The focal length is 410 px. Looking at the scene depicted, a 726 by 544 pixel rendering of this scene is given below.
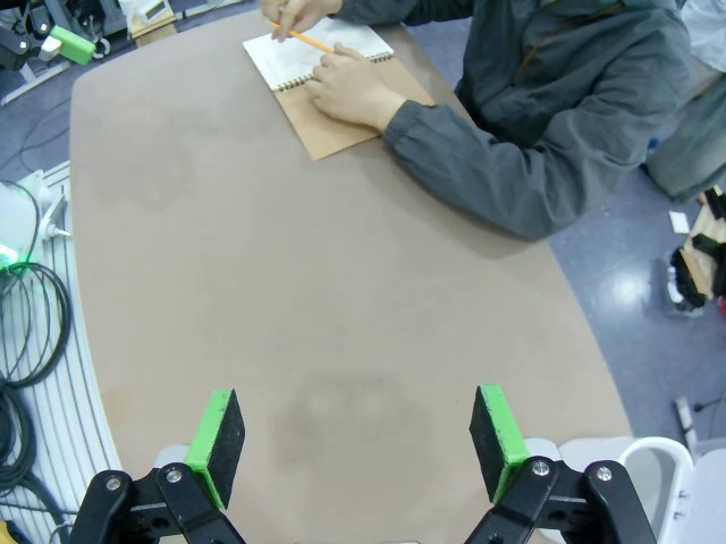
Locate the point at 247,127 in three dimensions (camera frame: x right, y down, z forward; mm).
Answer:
(-161, -216, 534)

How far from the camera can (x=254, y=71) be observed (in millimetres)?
570

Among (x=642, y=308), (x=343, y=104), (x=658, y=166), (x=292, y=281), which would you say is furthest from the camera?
(x=658, y=166)

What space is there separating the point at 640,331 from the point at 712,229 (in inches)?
35.40

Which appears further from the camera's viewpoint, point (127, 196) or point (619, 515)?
point (127, 196)

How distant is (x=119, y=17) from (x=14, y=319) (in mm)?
1816

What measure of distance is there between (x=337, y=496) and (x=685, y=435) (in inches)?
66.93

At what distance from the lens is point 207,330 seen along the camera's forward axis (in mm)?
442

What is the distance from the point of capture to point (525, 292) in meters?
0.484

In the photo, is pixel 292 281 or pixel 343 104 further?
pixel 343 104

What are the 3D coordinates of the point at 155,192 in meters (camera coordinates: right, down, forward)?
(-0.275, -0.120, 0.493)

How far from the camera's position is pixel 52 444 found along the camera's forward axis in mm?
494

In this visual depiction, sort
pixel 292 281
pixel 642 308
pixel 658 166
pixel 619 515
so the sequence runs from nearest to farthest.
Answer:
pixel 619 515 → pixel 292 281 → pixel 642 308 → pixel 658 166

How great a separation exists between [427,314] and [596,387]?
0.791 ft

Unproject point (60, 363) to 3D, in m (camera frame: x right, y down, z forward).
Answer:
(-0.499, 0.134, 0.542)

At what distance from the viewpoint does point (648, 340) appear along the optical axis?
141.7 cm

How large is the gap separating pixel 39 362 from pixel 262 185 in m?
0.492

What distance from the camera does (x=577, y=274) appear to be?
4.870 ft

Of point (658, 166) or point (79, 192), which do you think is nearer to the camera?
point (79, 192)

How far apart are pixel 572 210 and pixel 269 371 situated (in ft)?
1.286

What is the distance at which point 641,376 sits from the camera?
1.367 m

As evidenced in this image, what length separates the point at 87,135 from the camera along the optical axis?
0.518m

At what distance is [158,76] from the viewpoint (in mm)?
561
